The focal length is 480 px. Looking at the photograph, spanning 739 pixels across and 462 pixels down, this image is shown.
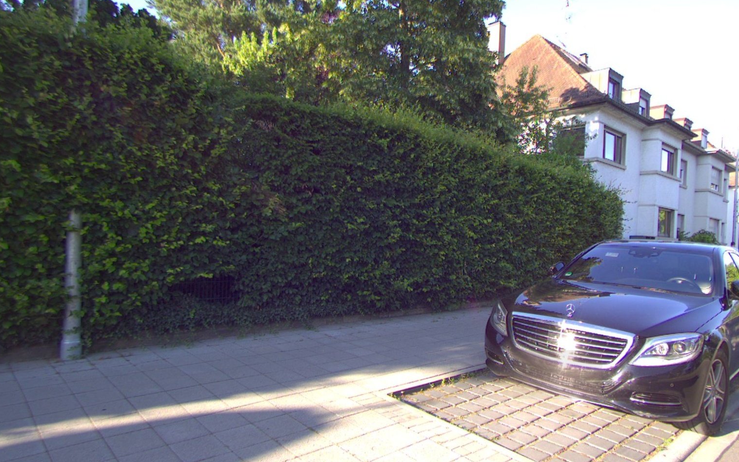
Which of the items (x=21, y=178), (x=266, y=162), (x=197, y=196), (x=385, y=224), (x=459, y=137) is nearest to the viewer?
(x=21, y=178)

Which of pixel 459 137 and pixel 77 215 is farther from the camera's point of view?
pixel 459 137

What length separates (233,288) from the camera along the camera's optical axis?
637cm

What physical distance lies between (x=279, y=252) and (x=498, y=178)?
4.55 metres

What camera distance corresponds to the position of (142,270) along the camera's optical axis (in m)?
5.05

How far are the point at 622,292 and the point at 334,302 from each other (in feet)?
12.6

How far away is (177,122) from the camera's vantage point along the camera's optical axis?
5145 millimetres

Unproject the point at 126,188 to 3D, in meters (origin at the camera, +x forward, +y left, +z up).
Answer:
(4.92, 2.48, 0.42)

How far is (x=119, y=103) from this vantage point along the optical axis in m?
4.74

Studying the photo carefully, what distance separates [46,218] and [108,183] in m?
0.62

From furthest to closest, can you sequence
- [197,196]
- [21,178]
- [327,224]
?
[327,224]
[197,196]
[21,178]

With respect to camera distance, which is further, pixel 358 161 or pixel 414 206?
pixel 414 206

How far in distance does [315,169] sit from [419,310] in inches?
128

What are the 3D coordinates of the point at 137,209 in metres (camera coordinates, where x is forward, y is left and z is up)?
(4.96, 2.38, 0.21)

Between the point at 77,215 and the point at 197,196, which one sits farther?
the point at 197,196

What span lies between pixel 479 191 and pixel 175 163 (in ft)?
17.2

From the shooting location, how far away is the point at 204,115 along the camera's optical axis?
5.45 meters

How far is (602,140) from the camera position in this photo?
20.0 metres

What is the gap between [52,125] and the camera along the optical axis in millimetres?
4499

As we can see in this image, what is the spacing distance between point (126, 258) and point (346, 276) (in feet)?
9.70

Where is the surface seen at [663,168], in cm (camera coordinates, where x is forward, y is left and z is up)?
(2289, -1373, 283)

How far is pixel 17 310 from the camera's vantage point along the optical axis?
436 centimetres

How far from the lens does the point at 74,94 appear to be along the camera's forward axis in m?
4.57
